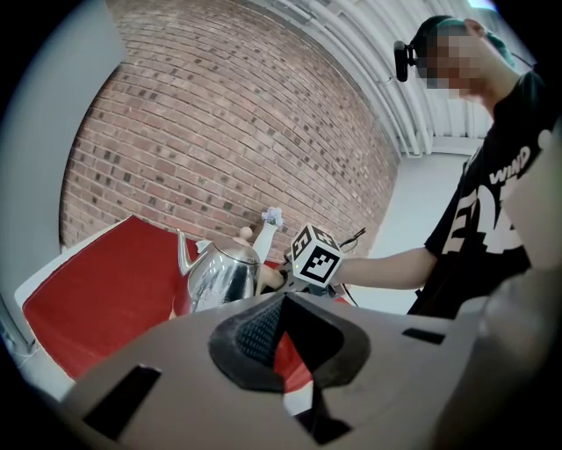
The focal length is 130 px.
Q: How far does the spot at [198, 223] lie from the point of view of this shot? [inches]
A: Somewhere near 24.4 inches.
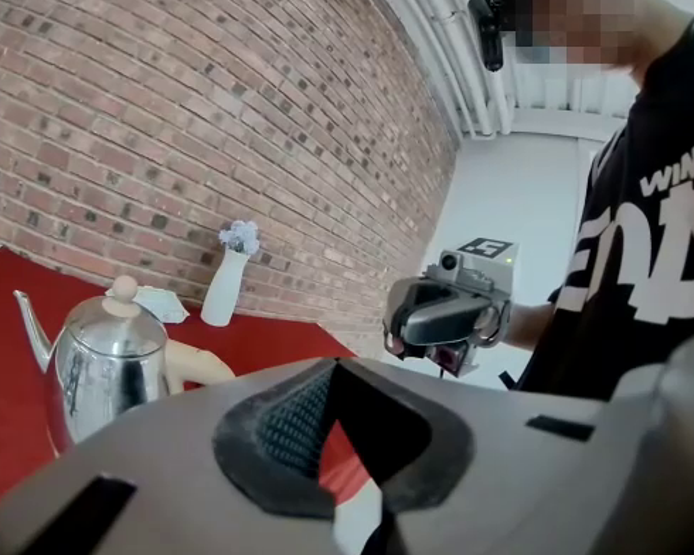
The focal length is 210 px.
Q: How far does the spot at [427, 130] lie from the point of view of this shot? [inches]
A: Somewhere near 49.4 inches.
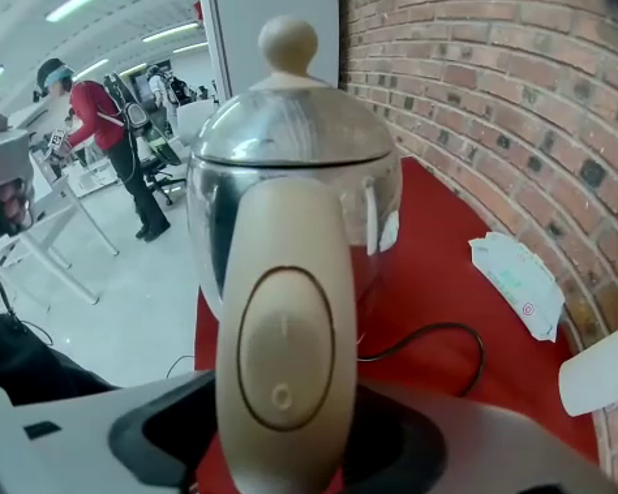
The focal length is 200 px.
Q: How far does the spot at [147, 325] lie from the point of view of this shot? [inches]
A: Somewhere near 33.0 inches.
